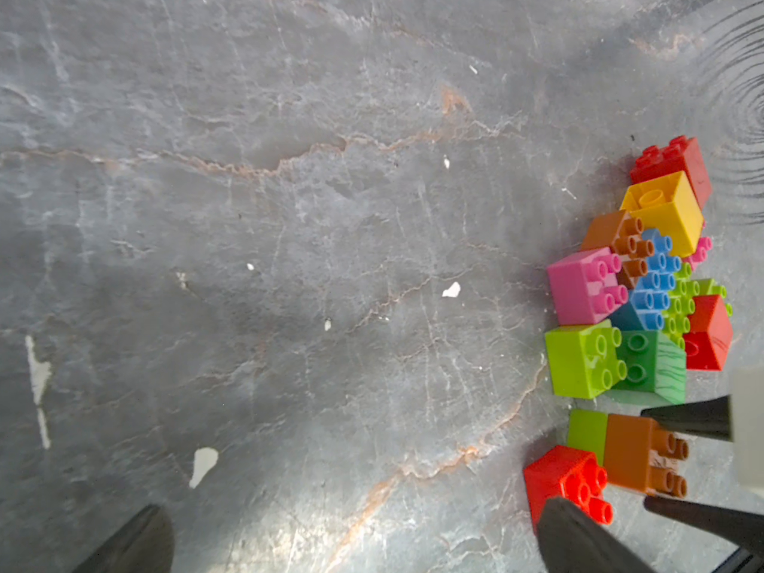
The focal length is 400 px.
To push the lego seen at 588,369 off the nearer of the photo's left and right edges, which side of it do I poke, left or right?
left
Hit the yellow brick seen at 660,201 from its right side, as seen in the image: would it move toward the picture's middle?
yes
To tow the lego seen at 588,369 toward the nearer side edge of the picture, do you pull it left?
no
